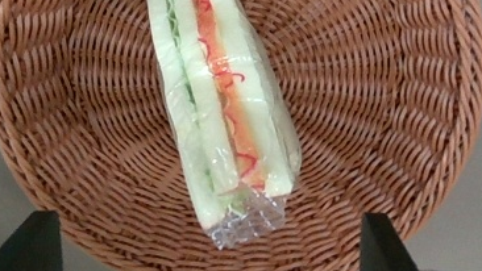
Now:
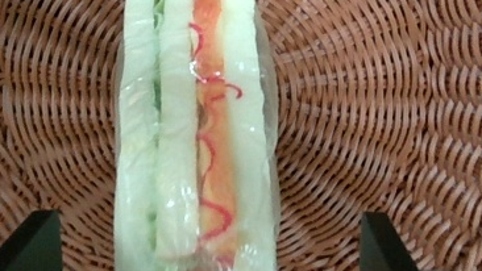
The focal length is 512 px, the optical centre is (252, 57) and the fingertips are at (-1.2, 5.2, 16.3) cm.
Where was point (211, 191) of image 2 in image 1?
[239, 146]
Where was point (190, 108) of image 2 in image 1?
[213, 97]
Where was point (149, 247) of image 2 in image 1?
[210, 190]
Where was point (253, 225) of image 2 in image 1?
[270, 160]
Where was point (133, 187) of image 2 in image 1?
[190, 156]
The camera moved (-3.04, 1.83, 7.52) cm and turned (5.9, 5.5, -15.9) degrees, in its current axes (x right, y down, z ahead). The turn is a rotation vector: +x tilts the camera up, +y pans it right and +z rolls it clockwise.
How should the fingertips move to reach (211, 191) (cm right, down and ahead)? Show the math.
Match in image 1: (239, 146)
Lens distortion: small
Corrected for the turn = (239, 146) rotated by (-5.9, -5.5, 15.9) degrees = (157, 188)
Disparity in x = 157 - 211 = -54 px
Pixels from centre = 157 - 252 = -95 px
Depth = (focal length · move right - pixels from centre · move ahead) / disparity = (512 · (-3.04) - (-95) · 7.52) / (-54) = (-1556.48 - (-714.4)) / (-54) = -842.08 / (-54) = 15.6 cm
Right of the camera = (x - centre x) · depth / focal length = (211 - 252) · 15.6 / 512 = -1.2 cm
Down from the camera = (y - centre y) · depth / focal length = (191 - 57) · 15.6 / 512 = 4.1 cm
Offset = (right, down, depth) - fingertips = (-1.2, 4.1, 15.6) - (-1.2, 5.2, 16.3) = (0.0, -1.1, -0.7) cm
Between the fingers? maybe
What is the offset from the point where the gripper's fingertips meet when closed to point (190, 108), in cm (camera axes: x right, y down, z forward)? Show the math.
Match in image 1: (213, 97)
Lens distortion: small
Corrected for the turn = (213, 97) rotated by (-5.9, -5.5, 15.9) degrees = (146, 131)
Disparity in x = 146 - 190 = -44 px
Pixels from centre = 146 - 252 = -106 px
Depth = (focal length · move right - pixels from centre · move ahead) / disparity = (512 · (-3.04) - (-106) · 7.52) / (-44) = (-1556.48 - (-797.12)) / (-44) = -759.36 / (-44) = 17.3 cm
Right of the camera = (x - centre x) · depth / focal length = (190 - 252) · 17.3 / 512 = -2.1 cm
Down from the camera = (y - centre y) · depth / focal length = (108 - 57) · 17.3 / 512 = 1.7 cm
Offset = (right, down, depth) - fingertips = (-2.1, 1.7, 17.3) - (-1.2, 5.2, 16.3) = (-0.9, -3.5, 1.0) cm
Between the fingers? no
